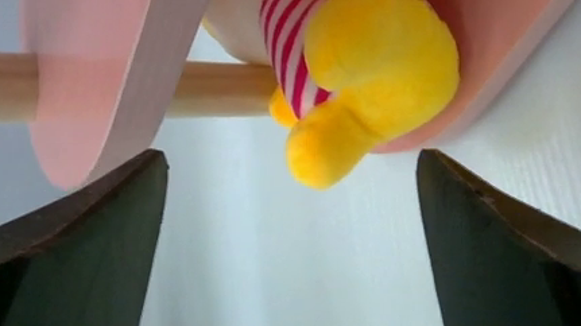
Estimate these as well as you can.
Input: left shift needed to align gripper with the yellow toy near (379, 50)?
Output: no
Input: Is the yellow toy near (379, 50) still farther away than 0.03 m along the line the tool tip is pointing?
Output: yes
